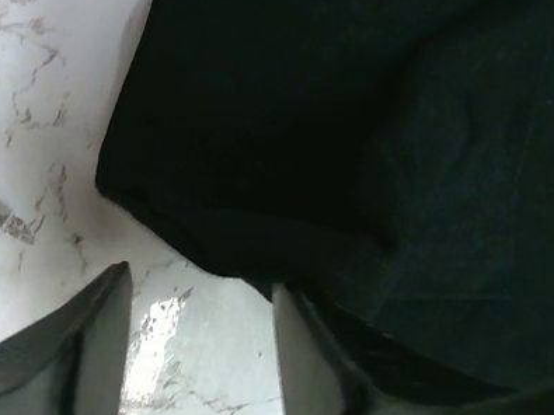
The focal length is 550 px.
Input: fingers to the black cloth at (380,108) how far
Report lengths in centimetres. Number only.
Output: 7.7
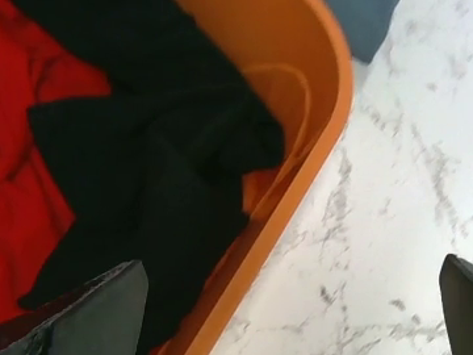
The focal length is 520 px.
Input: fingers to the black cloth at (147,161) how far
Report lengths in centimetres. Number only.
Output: 18.7
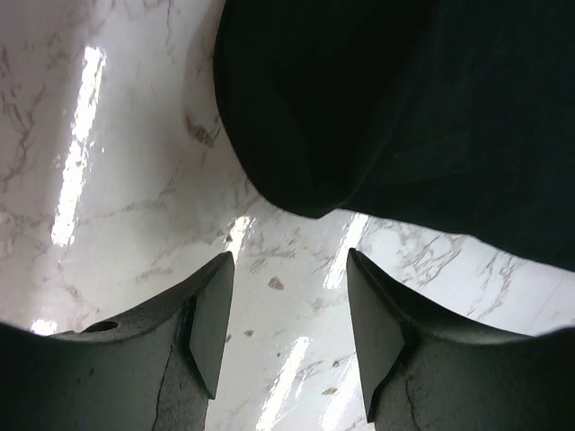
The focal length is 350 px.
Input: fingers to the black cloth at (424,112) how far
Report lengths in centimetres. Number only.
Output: 9.7
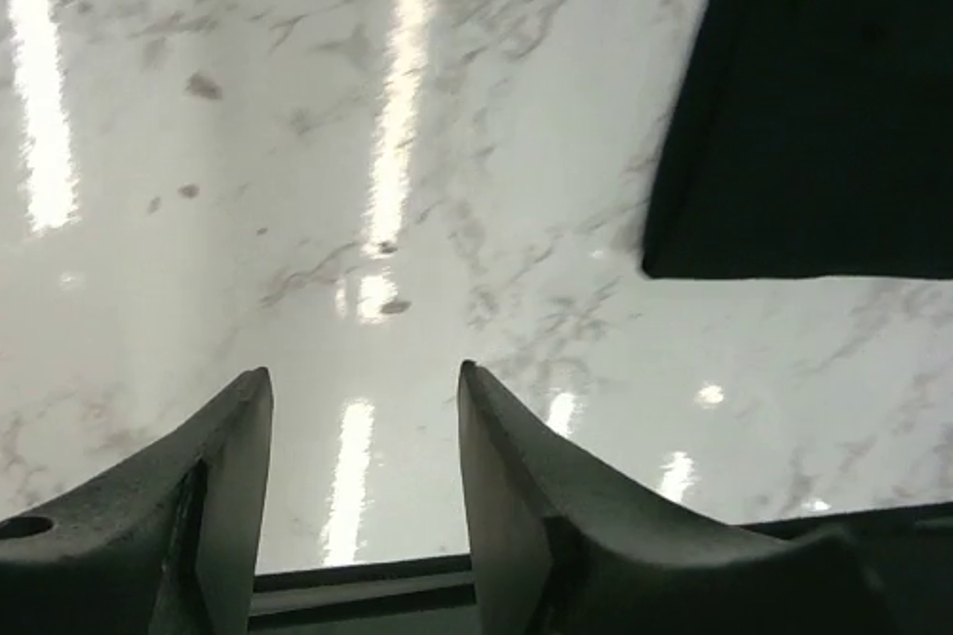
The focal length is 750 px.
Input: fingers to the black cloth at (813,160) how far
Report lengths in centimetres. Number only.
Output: 22.1
